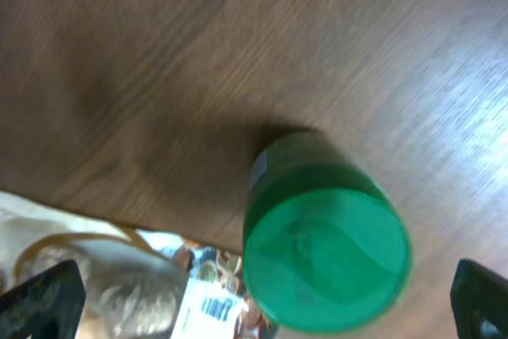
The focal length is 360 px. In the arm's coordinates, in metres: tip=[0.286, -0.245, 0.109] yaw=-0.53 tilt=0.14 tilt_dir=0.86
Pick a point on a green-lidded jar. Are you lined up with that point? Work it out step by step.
Green-lidded jar: pixel (328, 242)
Where the gripper would land: (268, 218)
Offset right in the image ≈ 0.022 m
Offset up in the image ≈ -0.009 m
Image right, in the arm's axes = (cos(yaw), sin(yaw)) = (cos(-0.53), sin(-0.53)) = (0.863, -0.506)
Image up, in the arm's axes = (-sin(yaw), cos(yaw)) = (0.506, 0.863)
Move = offset right * image right + offset up * image up = 0.022 * (0.863, -0.506) + (-0.009) * (0.506, 0.863) = (0.014, -0.019) m
New position = tip + move = (0.286, -0.245) + (0.014, -0.019) = (0.300, -0.264) m
Distance to move = sqrt(0.014^2 + (-0.019)^2) = 0.024 m
Lined up (within 0.02 m)? 0.024 >= 0.02, so no
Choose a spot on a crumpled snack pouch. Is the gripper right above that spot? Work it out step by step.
Crumpled snack pouch: pixel (90, 259)
Where the gripper would land: (268, 218)
Offset right in the image ≈ -0.103 m
Offset up in the image ≈ -0.059 m
Image right, in the arm's axes = (cos(yaw), sin(yaw)) = (cos(-0.53), sin(-0.53)) = (0.863, -0.506)
Image up, in the arm's axes = (-sin(yaw), cos(yaw)) = (0.506, 0.863)
Move = offset right * image right + offset up * image up = -0.103 * (0.863, -0.506) + (-0.059) * (0.506, 0.863) = (-0.119, 0.001) m
New position = tip + move = (0.286, -0.245) + (-0.119, 0.001) = (0.167, -0.244) m
Distance to move = sqrt((-0.119)^2 + 0.001^2) = 0.119 m
Lined up (within 0.02 m)? 0.119 >= 0.02, so no
